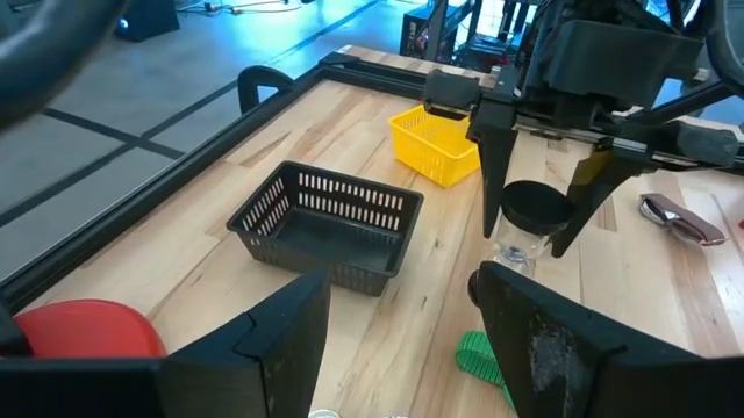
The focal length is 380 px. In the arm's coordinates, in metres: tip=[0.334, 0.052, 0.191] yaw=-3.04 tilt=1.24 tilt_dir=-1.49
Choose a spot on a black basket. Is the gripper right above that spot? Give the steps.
Black basket: pixel (327, 221)
Spot straight below the gripper: below the image
Offset right in the image ≈ -0.051 m
Offset up in the image ≈ 0.243 m
Image right, in the arm's axes = (cos(yaw), sin(yaw)) = (cos(-3.04), sin(-3.04)) = (-0.995, -0.101)
Image up, in the arm's axes = (-sin(yaw), cos(yaw)) = (0.101, -0.995)
Move = offset right × image right + offset up × image up = -0.051 × (-0.995, -0.101) + 0.243 × (0.101, -0.995) = (0.075, -0.237) m
New position = tip + move = (0.334, 0.052) + (0.075, -0.237) = (0.409, -0.185) m
Distance to move = √(0.075² + (-0.237)²) = 0.249 m
Lined up (within 0.02 m)? 0.249 ≥ 0.02, so no
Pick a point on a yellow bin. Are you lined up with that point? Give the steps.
Yellow bin: pixel (435, 150)
Spot straight below the gripper: below the image
Offset right in the image ≈ 0.068 m
Offset up in the image ≈ 0.316 m
Image right, in the arm's axes = (cos(yaw), sin(yaw)) = (cos(-3.04), sin(-3.04)) = (-0.995, -0.101)
Image up, in the arm's axes = (-sin(yaw), cos(yaw)) = (0.101, -0.995)
Move = offset right × image right + offset up × image up = 0.068 × (-0.995, -0.101) + 0.316 × (0.101, -0.995) = (-0.036, -0.321) m
New position = tip + move = (0.334, 0.052) + (-0.036, -0.321) = (0.298, -0.269) m
Distance to move = √((-0.036)² + (-0.321)²) = 0.323 m
Lined up (within 0.02 m)? 0.323 ≥ 0.02, so no
